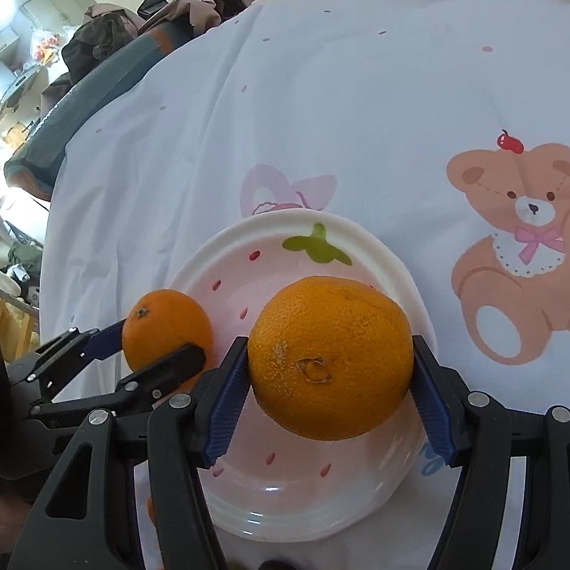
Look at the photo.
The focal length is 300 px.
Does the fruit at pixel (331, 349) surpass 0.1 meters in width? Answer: no
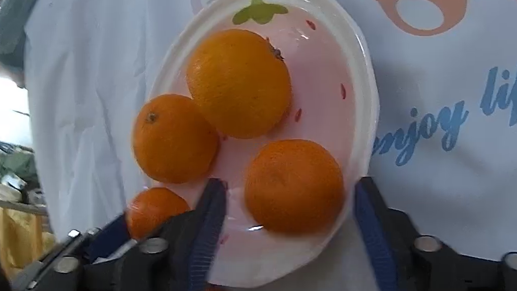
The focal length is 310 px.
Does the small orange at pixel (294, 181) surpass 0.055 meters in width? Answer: no
